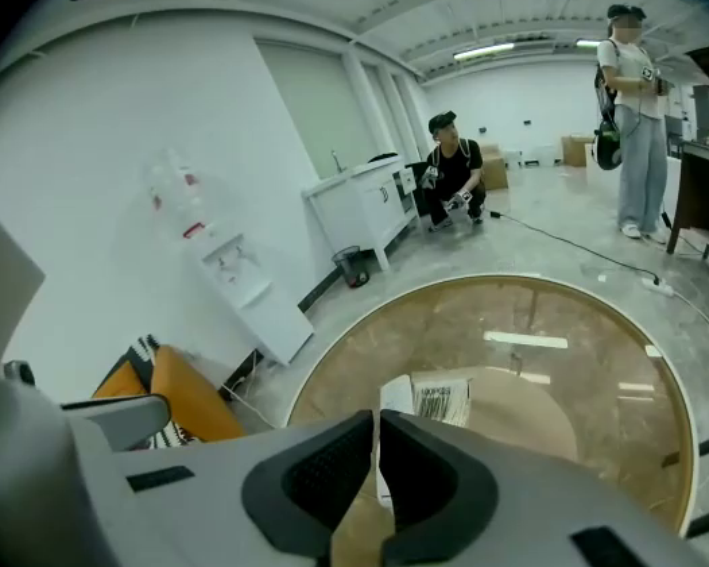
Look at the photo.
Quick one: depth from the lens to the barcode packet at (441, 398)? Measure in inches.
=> About 7.9 inches from the camera.
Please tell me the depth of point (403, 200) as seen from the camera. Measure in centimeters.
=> 196.2 centimeters from the camera.
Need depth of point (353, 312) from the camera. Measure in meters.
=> 1.339 meters.
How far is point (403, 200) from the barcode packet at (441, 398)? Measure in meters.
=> Straight line: 2.046 meters.
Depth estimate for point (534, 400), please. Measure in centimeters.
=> It's roughly 32.0 centimeters from the lens.
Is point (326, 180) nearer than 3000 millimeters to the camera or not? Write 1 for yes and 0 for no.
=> 1
